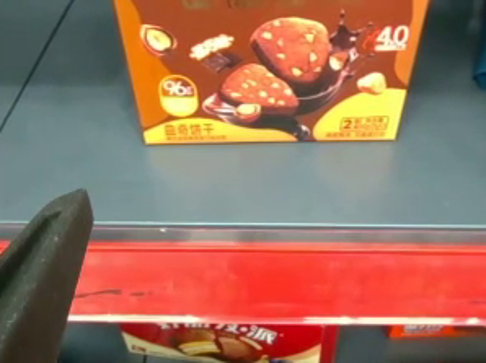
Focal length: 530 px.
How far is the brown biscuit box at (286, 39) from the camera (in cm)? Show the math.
True span: about 12.8 cm
Edge pixels: (123, 39), (419, 39)
Apparent span = 419 - 123 = 296 px
Depth = focal length * true span / apparent span = 530 * 12.8 / 296 = 22.9 cm
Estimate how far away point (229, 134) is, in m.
0.269
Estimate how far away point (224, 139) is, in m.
0.272
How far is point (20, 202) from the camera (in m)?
0.256
